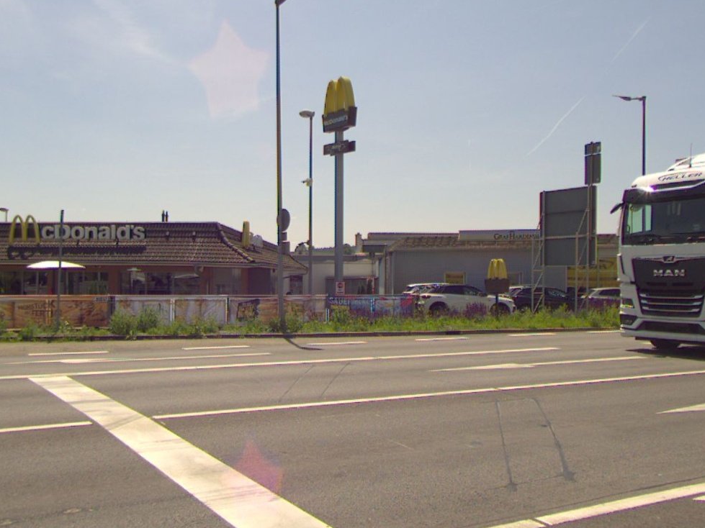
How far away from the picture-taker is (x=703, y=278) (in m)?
13.9

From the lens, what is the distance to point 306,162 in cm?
2730

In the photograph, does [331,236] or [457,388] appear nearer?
[457,388]

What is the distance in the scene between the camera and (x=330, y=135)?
148 feet

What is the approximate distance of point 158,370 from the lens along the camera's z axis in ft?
35.8

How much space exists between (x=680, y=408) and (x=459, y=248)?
33.1m

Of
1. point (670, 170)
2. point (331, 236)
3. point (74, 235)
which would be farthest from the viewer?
point (331, 236)

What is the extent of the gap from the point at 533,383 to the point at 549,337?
8.80m

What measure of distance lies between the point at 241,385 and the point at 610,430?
4580 millimetres

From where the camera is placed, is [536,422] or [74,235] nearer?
[536,422]

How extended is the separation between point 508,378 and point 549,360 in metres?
2.77

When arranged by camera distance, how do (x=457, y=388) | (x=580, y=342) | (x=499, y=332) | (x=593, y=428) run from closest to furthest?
(x=593, y=428), (x=457, y=388), (x=580, y=342), (x=499, y=332)

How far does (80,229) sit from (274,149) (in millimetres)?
15366

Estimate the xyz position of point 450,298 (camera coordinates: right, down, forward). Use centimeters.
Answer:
(419, 146, 3177)

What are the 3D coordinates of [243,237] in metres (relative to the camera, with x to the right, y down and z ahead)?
(-5.24, -1.23, 33.47)

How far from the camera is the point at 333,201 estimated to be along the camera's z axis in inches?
1772

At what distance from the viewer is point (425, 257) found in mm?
41599

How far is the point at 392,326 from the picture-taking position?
64.7 feet

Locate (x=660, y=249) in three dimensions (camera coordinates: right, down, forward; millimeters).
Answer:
(5934, -261, 14624)

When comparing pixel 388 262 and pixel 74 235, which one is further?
pixel 388 262

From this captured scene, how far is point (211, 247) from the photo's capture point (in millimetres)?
30120

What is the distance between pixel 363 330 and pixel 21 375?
10.2 m

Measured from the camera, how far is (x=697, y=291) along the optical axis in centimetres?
1416
